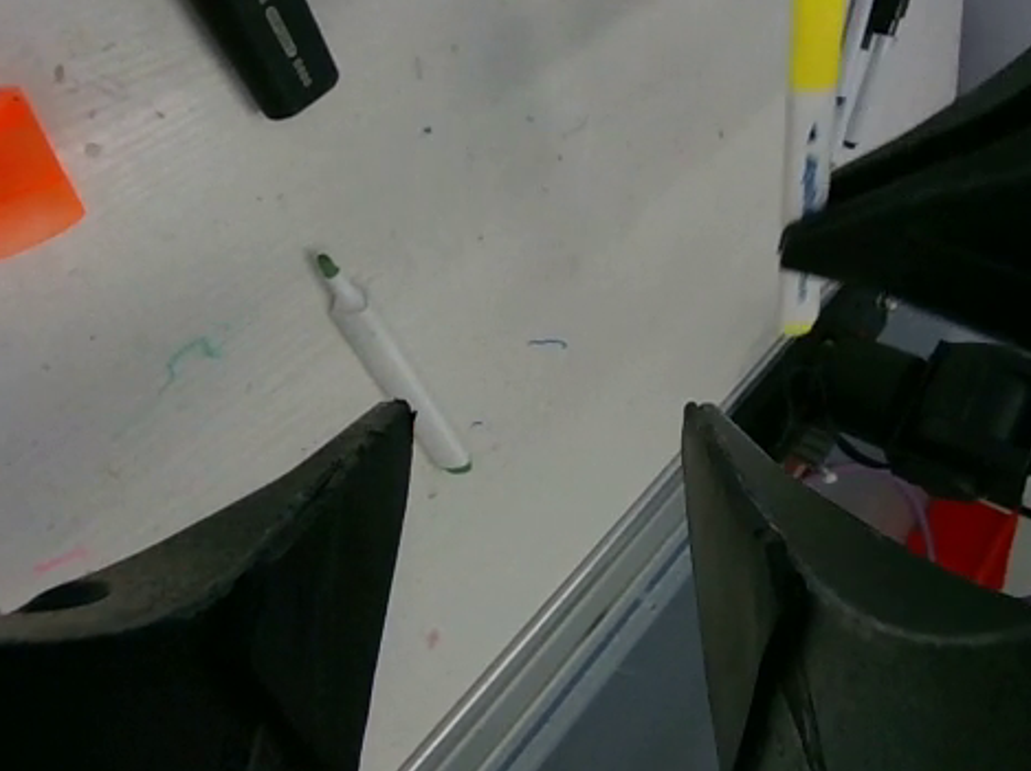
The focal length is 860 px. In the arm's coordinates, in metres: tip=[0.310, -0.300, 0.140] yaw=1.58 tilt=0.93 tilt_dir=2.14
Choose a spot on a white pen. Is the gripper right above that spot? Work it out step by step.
White pen: pixel (363, 330)
Spot straight below the gripper: (199, 223)
Error right in the image ≈ 0.043 m
Error up in the image ≈ -0.046 m
Image right, in the arm's axes = (cos(yaw), sin(yaw)) = (cos(1.58), sin(1.58)) = (-0.009, 1.000)
Image up, in the arm's axes = (-sin(yaw), cos(yaw)) = (-1.000, -0.009)
Move = error right · image right + error up · image up = 0.043 · (-0.009, 1.000) + (-0.046) · (-1.000, -0.009) = (0.046, 0.043) m
Goal = tip + move = (0.310, -0.300) + (0.046, 0.043) = (0.356, -0.257) m
Distance to move = √(0.046² + 0.043²) = 0.063 m
Lined up (within 0.02 m)? 0.063 ≥ 0.02, so no
